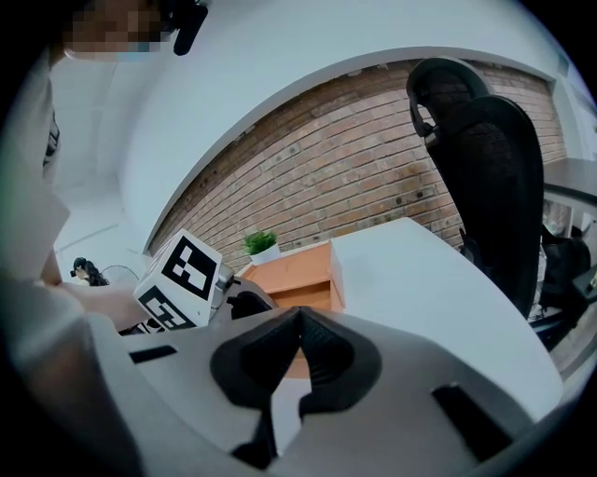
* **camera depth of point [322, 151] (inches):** 24.1
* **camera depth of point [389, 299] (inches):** 8.0
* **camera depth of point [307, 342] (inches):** 3.4
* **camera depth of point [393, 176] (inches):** 21.8
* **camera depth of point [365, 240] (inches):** 18.0
